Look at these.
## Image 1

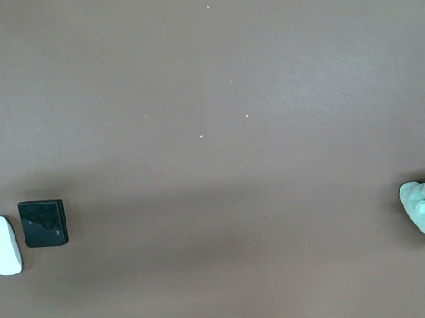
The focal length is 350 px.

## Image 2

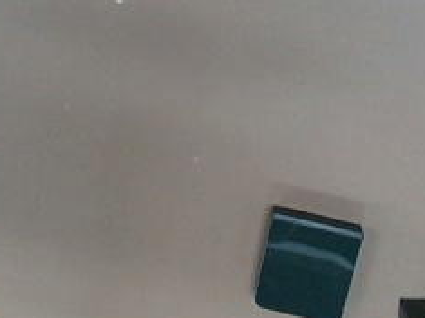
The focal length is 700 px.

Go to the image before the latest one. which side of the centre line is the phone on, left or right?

left

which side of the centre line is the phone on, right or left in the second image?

right

